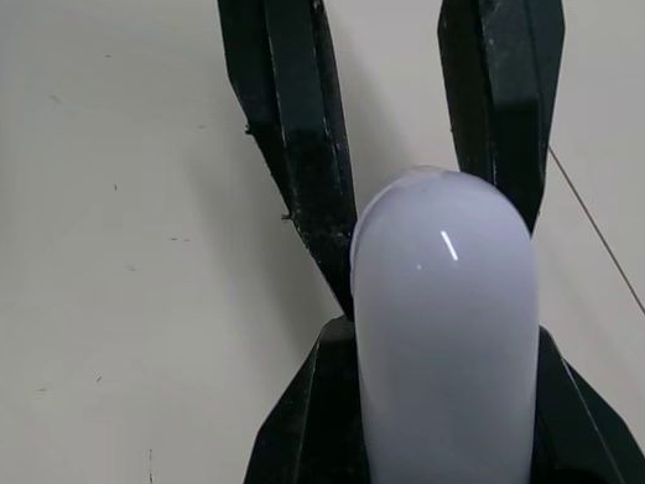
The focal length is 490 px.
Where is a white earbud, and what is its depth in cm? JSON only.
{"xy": [445, 270], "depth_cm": 5.5}
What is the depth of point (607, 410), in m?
0.06
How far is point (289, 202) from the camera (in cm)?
7.3
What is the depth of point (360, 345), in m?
0.06
